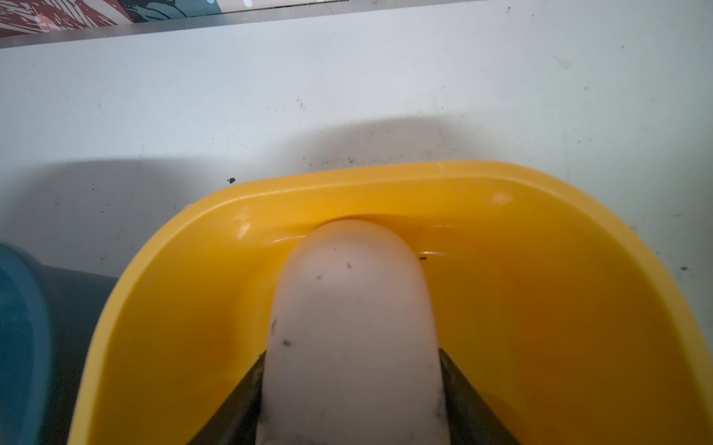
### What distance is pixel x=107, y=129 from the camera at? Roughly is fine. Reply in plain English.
7 in, roughly.

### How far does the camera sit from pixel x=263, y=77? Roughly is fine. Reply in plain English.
The depth is 7 in.

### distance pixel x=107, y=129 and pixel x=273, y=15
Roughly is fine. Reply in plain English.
Roughly 6 in in a straight line.

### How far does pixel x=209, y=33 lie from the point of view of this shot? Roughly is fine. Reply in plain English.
I'd say 8 in.

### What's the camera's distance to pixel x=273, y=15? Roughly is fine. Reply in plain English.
Roughly 9 in.

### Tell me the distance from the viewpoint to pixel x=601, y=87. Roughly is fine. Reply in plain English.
Pixel x=601, y=87 sits about 6 in away.

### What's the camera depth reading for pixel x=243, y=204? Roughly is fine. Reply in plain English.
3 in.

